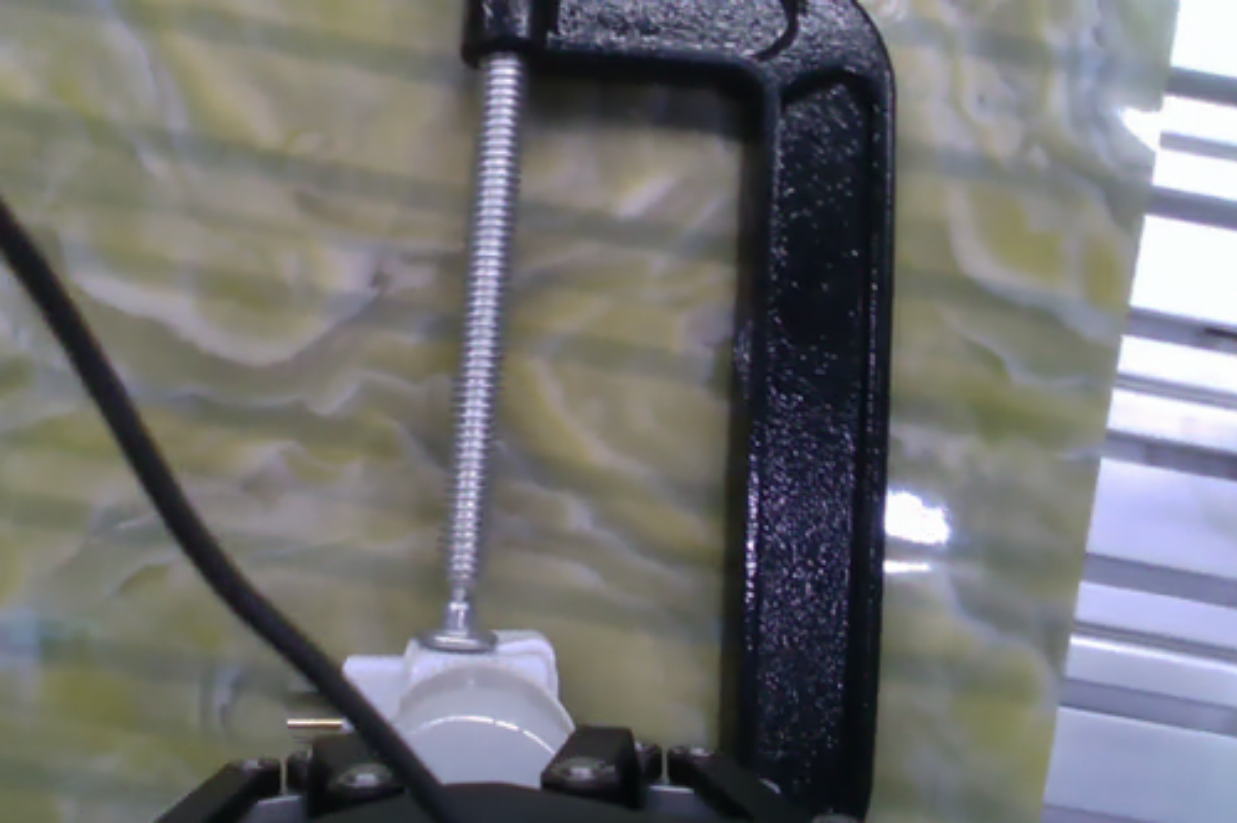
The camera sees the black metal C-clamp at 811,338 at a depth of 337 mm.
